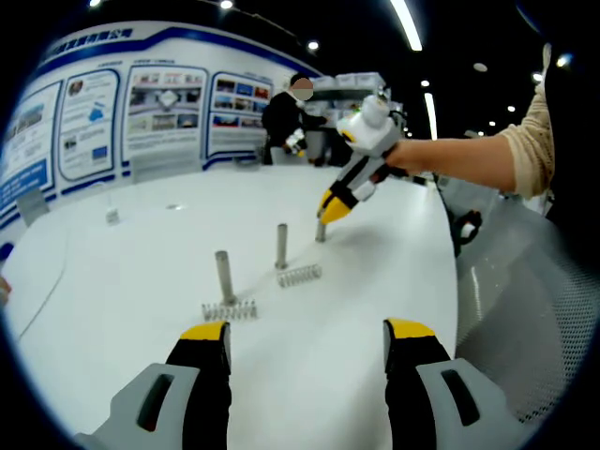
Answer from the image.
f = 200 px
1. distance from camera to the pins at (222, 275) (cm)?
16.6 cm.
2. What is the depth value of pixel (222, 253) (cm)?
16.3 cm.
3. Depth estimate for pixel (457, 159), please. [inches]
8.8 in.
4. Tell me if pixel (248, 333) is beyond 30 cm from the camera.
No.
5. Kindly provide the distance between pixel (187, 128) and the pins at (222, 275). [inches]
87.7 in.
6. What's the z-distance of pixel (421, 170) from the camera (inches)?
10.5 in.
